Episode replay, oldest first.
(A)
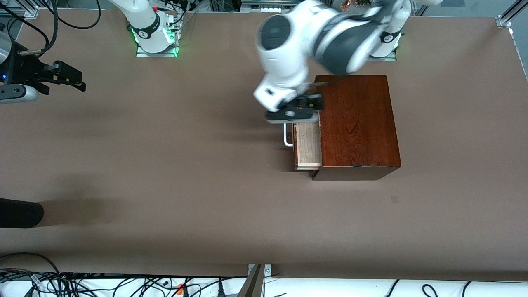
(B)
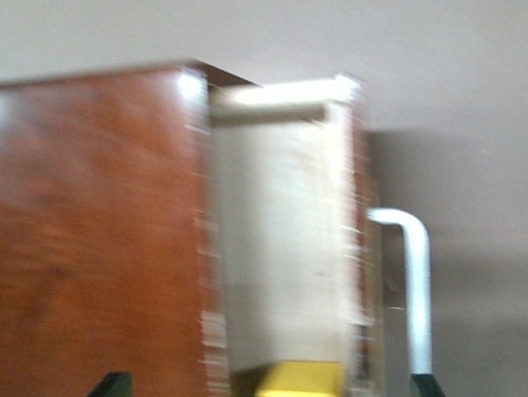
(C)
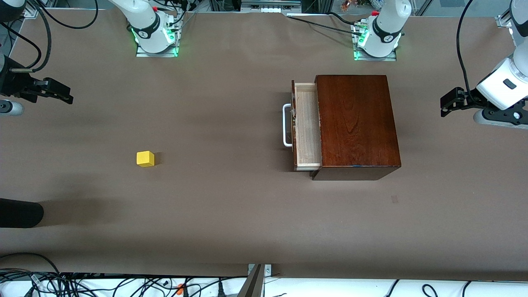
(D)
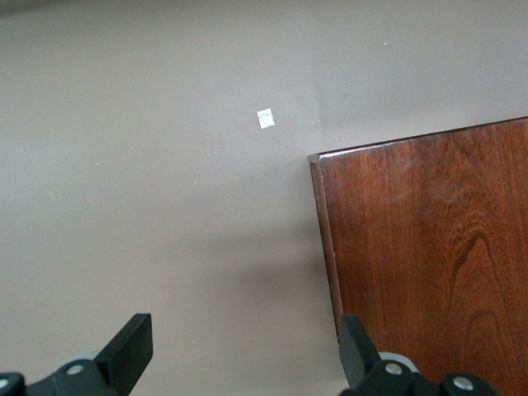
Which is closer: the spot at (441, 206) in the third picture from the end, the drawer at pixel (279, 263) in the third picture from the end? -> The drawer at pixel (279, 263) in the third picture from the end
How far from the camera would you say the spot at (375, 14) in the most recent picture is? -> 50.8cm
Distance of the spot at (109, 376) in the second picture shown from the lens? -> 14.8cm
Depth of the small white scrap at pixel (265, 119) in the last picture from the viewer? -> 54.0cm
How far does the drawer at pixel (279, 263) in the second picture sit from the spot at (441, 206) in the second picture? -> 18.7cm
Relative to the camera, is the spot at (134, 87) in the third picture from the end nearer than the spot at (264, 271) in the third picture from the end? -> Yep
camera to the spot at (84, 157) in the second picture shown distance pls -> 28.2cm
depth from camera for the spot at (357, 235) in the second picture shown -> 26.0cm
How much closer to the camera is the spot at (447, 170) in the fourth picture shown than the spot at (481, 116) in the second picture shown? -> 7.3cm
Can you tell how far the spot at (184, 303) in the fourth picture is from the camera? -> 59.2cm
